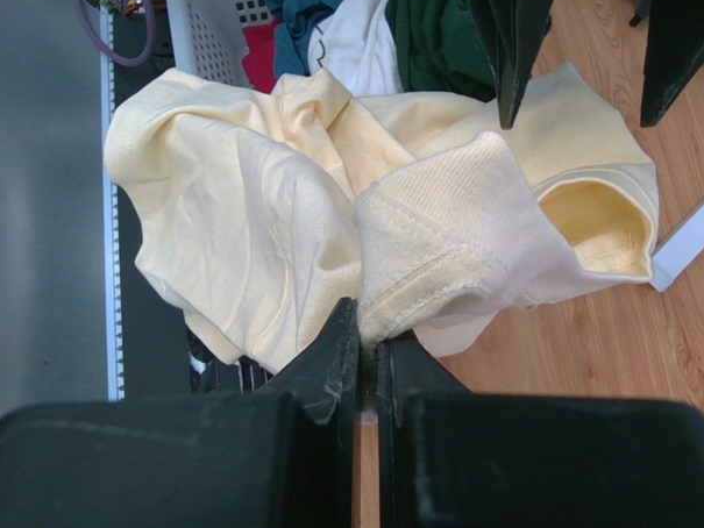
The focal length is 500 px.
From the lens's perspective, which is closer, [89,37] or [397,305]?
[397,305]

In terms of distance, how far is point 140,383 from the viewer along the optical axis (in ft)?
1.422

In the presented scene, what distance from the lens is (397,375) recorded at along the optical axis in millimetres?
91

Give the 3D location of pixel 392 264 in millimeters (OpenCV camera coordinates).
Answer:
(10, 0, 116)

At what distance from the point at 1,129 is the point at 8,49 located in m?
0.087

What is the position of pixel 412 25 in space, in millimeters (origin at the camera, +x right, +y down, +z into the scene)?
(46, -178, 367)

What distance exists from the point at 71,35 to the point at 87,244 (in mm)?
221

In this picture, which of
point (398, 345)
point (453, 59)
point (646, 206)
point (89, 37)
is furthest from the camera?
point (89, 37)

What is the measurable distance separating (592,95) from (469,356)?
9.92 inches

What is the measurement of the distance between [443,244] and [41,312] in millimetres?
441

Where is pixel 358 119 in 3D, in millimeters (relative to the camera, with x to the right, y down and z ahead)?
(5, -90, 309)

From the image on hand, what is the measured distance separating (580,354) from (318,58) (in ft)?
1.162

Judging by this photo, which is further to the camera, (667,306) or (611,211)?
(667,306)

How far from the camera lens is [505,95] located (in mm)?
258

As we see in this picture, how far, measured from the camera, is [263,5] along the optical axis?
1.549 ft

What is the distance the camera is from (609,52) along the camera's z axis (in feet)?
1.783

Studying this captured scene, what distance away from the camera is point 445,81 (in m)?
0.356

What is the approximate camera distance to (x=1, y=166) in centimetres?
47.4

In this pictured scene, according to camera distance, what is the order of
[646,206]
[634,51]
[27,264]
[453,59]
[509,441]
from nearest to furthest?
[509,441], [646,206], [453,59], [27,264], [634,51]

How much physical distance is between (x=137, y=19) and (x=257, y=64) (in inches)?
5.65

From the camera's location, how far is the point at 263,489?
3.3 cm

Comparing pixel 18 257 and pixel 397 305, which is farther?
pixel 18 257

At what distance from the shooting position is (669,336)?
1.551ft
